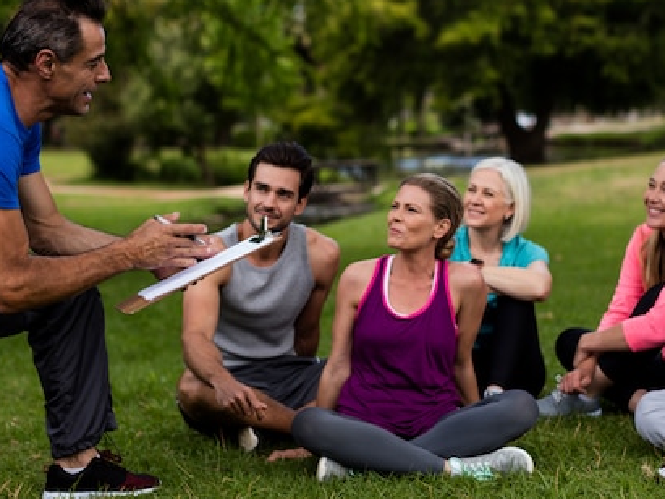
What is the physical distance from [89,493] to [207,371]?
0.64 meters

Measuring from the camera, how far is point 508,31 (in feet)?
97.5

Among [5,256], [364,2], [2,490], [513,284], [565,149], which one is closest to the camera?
[5,256]

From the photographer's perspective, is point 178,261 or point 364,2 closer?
point 178,261

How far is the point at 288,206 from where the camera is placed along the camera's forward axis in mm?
4622

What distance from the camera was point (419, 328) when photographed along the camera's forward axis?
14.3ft

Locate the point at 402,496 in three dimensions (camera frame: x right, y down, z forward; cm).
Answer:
(24, 84, 380)

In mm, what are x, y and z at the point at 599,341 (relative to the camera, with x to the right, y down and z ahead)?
(1215, 416, 5007)

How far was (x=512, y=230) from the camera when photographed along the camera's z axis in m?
5.39

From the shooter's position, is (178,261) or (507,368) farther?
(507,368)

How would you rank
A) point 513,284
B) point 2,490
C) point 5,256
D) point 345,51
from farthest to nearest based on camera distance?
point 345,51 → point 513,284 → point 2,490 → point 5,256

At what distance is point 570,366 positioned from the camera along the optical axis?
550cm

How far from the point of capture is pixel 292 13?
13.6 meters

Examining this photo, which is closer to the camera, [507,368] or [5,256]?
[5,256]

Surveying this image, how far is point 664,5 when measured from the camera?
2946 centimetres

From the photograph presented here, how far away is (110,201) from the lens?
2841 centimetres

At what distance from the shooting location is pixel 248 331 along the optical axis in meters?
4.93

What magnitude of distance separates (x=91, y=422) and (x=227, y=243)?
96cm

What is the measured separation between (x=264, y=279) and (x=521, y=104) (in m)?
28.9

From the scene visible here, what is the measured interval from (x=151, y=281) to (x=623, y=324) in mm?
7660

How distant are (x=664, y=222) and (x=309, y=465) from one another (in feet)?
6.35

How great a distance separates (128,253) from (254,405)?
81cm

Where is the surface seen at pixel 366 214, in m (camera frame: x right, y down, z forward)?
(0.64, -0.66, 20.89)
